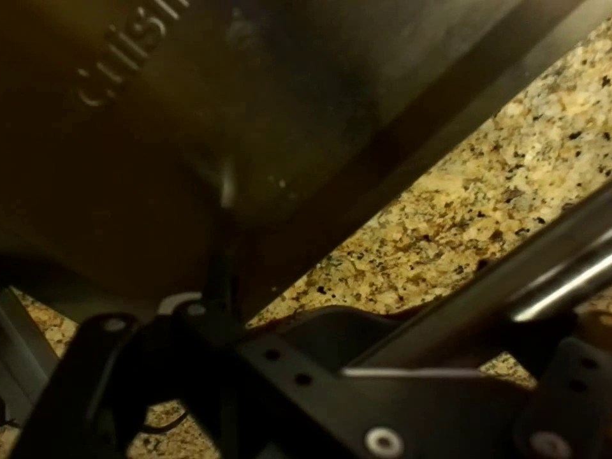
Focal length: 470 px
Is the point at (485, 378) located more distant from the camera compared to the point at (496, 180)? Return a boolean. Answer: false
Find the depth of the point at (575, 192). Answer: 37.4 centimeters from the camera.
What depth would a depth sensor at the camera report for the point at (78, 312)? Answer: The depth is 20.5 centimeters.
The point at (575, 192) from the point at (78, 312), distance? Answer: That's roughly 35.7 centimeters.
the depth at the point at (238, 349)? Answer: Its depth is about 9.3 centimeters.
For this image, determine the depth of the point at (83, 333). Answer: Estimated at 10.2 centimeters.
